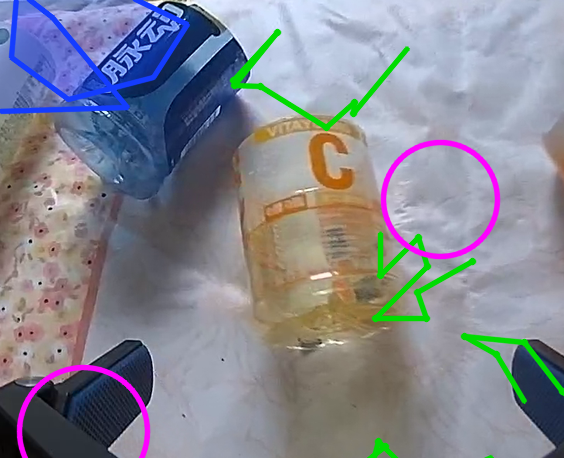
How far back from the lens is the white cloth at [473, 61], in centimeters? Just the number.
29.4
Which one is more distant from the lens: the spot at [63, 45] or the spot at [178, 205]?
spot at [63, 45]
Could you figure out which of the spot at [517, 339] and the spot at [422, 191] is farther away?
spot at [422, 191]
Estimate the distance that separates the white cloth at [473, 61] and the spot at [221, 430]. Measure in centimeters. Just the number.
22.8
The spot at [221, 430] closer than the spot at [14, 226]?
yes
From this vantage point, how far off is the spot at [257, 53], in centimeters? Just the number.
32.1
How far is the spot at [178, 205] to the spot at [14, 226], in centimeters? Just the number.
10.1
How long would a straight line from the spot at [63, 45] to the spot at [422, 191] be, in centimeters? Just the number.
26.0
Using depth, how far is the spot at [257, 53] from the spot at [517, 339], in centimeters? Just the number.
20.9
